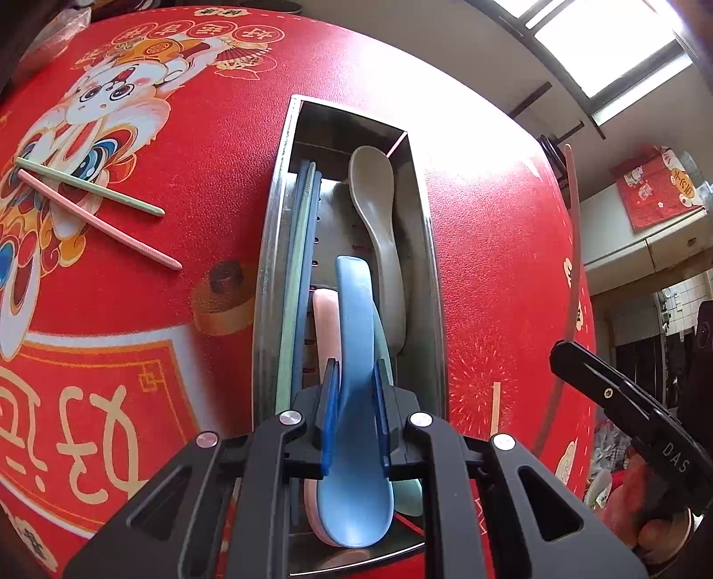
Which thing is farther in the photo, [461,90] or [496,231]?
[461,90]

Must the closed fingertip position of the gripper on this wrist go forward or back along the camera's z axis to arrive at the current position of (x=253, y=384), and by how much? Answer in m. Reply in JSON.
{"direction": "back", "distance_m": 0.032}

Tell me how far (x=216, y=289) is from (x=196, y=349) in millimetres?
35

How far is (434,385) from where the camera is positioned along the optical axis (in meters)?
0.133

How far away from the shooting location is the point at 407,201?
0.575 feet

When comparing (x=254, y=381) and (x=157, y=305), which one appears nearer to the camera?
(x=254, y=381)

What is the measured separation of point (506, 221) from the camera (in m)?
0.273

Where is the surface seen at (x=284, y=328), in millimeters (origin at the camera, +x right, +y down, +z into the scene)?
(-35, 16, 137)

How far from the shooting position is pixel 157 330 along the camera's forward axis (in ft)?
0.392

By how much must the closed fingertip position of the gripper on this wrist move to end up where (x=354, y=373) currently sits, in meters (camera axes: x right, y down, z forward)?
(0.000, -0.002, -0.017)

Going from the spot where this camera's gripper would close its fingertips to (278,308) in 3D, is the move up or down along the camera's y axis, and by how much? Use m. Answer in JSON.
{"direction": "up", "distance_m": 0.028}

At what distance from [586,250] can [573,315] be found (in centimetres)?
171.1

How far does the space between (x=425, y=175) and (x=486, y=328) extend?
0.149 metres

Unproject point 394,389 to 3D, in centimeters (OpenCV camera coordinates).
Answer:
(1.5, 3.5, 9.7)

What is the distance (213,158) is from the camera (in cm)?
15.7

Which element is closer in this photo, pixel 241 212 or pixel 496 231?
pixel 241 212

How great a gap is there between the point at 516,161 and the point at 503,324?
1.010 ft

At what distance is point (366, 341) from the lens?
0.119 meters

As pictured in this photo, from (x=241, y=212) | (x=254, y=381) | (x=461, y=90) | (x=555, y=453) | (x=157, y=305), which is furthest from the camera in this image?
(x=461, y=90)

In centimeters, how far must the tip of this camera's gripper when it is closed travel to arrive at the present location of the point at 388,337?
3.5

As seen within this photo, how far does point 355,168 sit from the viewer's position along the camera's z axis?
0.583 ft

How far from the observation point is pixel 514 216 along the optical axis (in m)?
0.287

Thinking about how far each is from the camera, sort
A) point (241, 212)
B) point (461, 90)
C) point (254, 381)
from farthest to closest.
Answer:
point (461, 90) → point (241, 212) → point (254, 381)

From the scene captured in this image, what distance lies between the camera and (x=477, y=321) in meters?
0.209

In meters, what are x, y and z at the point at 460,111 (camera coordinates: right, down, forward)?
(0.162, -0.280, 0.325)

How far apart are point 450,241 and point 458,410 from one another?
0.137 meters

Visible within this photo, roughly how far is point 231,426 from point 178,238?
11.0 centimetres
